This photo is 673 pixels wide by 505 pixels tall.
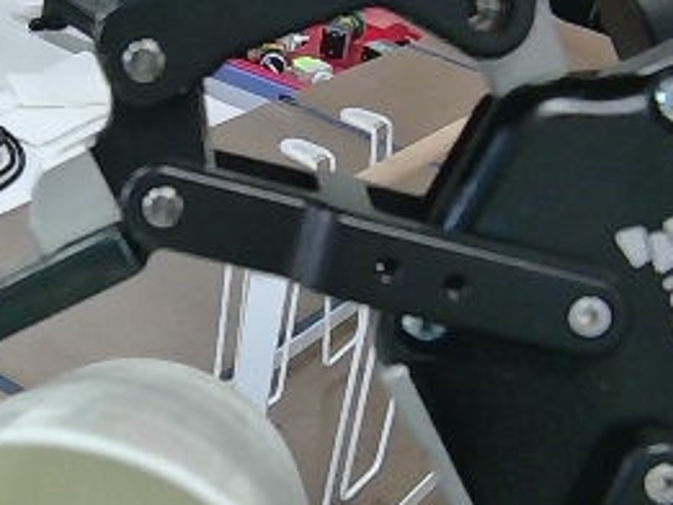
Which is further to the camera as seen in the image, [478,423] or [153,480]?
[153,480]

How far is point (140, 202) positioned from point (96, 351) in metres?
0.58

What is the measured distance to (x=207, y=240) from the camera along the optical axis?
0.512 feet

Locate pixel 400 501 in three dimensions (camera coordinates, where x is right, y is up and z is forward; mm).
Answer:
(34, -134, 649)

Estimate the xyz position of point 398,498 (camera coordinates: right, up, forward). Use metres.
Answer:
(0.033, -0.133, 0.651)

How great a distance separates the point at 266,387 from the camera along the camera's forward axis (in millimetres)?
585

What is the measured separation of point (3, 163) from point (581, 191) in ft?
3.19

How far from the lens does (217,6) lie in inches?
5.97

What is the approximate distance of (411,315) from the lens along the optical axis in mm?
155

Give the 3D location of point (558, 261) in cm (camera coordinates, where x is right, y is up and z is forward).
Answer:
(2.9, -0.1, 15.7)

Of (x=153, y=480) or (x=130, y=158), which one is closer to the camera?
(x=130, y=158)

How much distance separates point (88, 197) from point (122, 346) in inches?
23.00

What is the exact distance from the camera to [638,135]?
15.8 centimetres

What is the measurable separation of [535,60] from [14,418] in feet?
0.28

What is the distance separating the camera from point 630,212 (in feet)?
0.53

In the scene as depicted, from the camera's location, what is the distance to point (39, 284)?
15.7 centimetres

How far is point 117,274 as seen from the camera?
0.16 metres

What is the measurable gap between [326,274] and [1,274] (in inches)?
1.76

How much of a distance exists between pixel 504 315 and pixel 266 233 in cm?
3.2

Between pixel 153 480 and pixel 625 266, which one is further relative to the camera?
pixel 153 480

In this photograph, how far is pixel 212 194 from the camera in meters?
0.15
